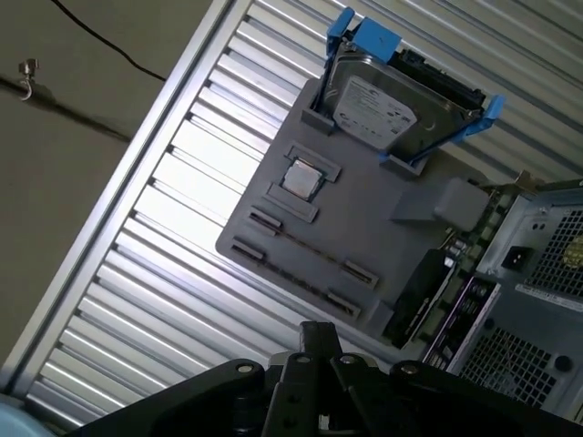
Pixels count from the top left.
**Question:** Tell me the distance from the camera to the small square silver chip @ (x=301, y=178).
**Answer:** 36.0 cm

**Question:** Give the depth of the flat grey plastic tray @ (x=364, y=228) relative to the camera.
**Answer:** 36.9 cm

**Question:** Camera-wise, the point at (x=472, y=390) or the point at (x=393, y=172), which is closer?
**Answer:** the point at (x=472, y=390)

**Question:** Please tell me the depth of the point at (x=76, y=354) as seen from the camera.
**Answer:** 37.6 cm

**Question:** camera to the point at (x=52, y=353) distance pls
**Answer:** 37.4 cm

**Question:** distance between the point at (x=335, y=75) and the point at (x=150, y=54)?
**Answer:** 88.7 cm

